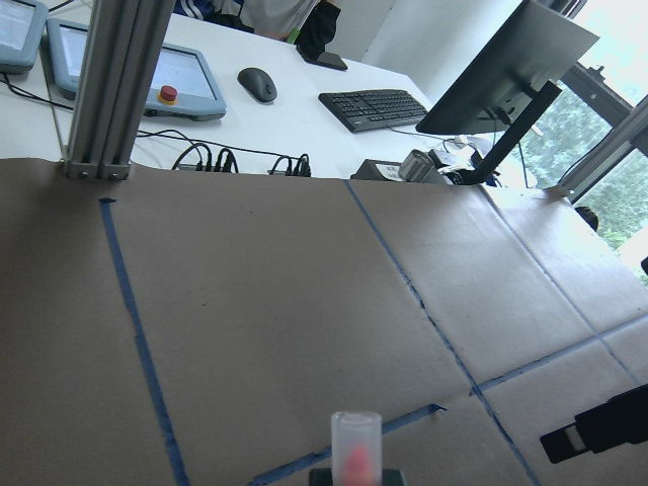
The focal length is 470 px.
Between the surface at 74,408 and the surface at 326,72, the one that lies farther from the camera is the surface at 326,72.
Comparing the surface at 312,94 with the surface at 271,295, the object at greater depth is the surface at 312,94.
The surface at 536,363 is more remote from the camera than the surface at 41,385 by 13.6 inches.
The camera's distance to the surface at 272,291 comes out to 22.3 inches.
Straight-line distance, the surface at 272,291 to the surface at 74,408: 9.7 inches.
Between the surface at 271,295 and the surface at 312,94, the distance is 31.7 inches.
Measured point to point, the surface at 326,72 and the surface at 536,363 are 39.2 inches apart.
